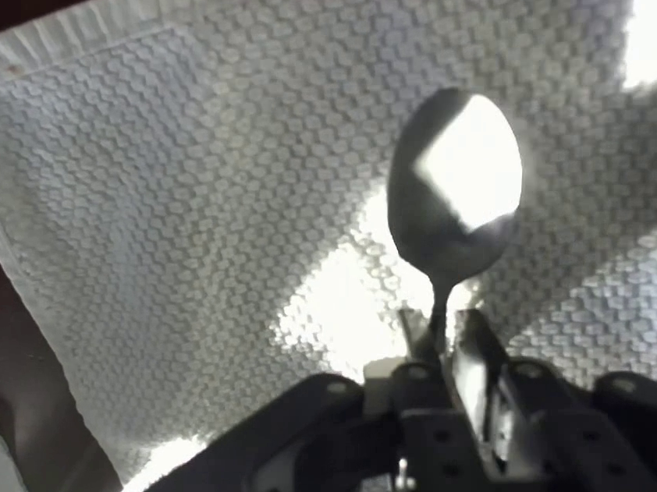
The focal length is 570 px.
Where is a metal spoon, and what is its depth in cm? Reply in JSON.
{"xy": [458, 224], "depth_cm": 14.0}
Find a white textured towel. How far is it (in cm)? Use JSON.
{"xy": [161, 169], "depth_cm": 17.1}
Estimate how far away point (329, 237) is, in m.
0.17
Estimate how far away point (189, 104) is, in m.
0.16
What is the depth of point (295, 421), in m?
0.11
